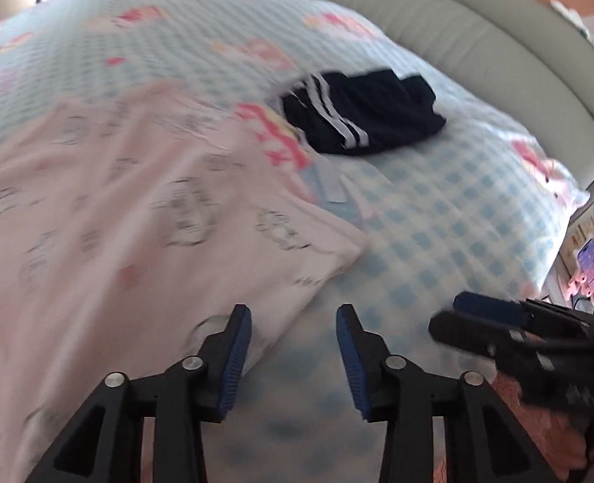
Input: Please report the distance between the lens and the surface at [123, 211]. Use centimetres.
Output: 13.4 centimetres
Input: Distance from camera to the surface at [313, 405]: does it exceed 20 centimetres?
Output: no
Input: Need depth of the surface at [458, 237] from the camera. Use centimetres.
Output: 22.0 centimetres
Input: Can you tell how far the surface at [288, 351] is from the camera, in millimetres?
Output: 133 millimetres
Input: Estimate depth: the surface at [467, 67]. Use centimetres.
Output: 51.1 centimetres
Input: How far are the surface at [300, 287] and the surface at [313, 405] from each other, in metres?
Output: 0.065 metres
